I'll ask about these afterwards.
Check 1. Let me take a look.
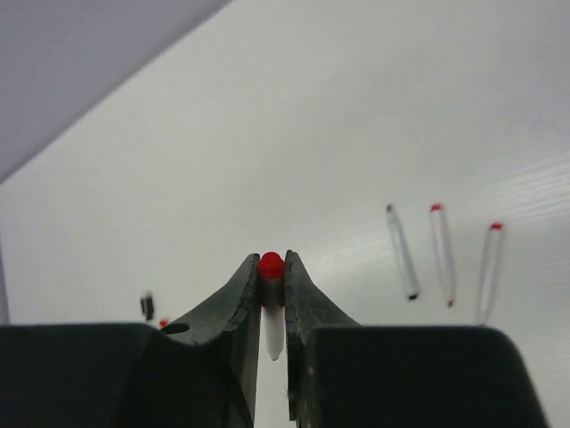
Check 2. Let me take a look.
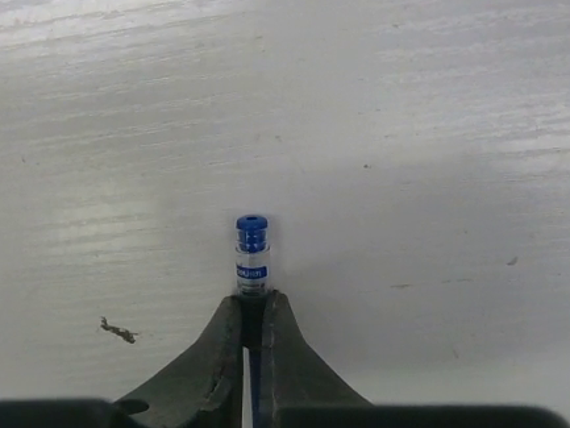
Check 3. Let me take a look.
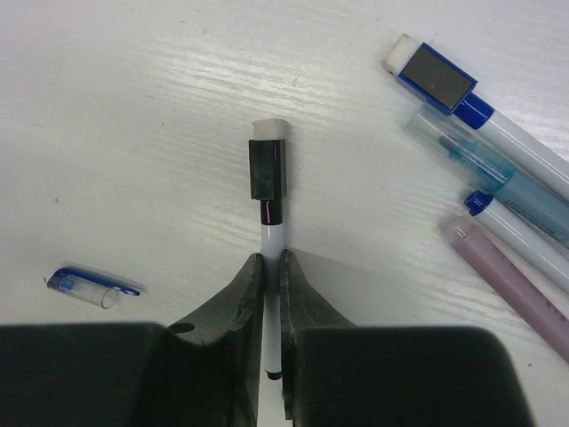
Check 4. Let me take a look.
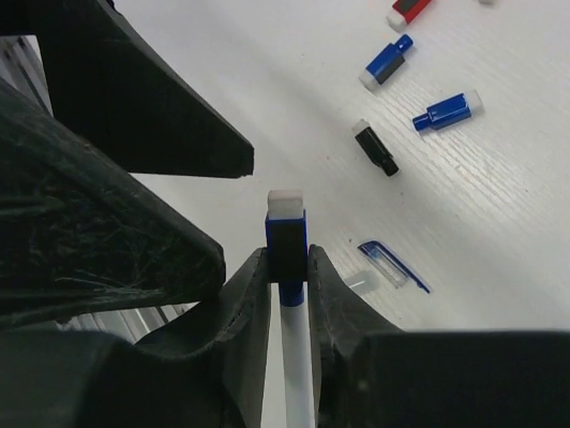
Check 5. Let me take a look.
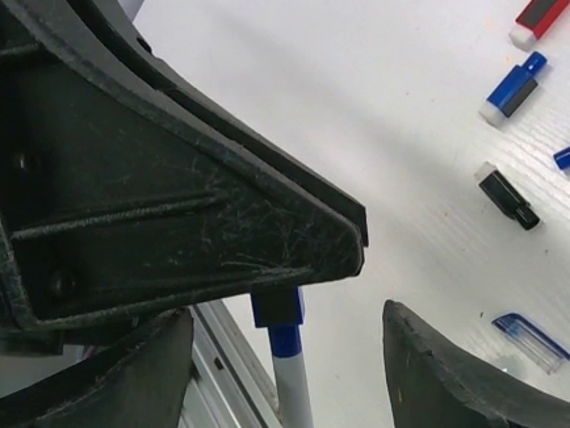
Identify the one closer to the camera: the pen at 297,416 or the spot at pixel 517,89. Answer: The pen at 297,416 is closer.
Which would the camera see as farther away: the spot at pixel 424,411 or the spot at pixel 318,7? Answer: That would be the spot at pixel 318,7.
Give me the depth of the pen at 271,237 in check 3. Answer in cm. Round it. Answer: I'd estimate 14 centimeters.
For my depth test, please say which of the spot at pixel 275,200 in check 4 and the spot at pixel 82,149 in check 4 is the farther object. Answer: That's the spot at pixel 275,200 in check 4.
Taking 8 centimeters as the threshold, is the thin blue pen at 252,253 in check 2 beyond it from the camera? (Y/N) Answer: Y
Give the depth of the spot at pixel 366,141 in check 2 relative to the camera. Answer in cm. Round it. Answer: Looks like 13 centimeters.
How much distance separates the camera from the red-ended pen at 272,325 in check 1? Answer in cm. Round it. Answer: 15 centimeters, roughly.
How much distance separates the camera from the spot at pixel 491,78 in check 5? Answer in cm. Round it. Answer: Roughly 29 centimeters from the viewpoint.
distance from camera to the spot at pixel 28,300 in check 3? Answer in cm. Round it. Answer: That's 19 centimeters.
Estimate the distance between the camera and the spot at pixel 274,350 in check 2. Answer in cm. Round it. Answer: The camera is 10 centimeters from the spot at pixel 274,350 in check 2.
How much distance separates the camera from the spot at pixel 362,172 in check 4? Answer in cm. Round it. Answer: It's 28 centimeters away.
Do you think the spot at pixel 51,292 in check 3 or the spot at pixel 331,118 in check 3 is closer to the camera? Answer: That would be the spot at pixel 331,118 in check 3.
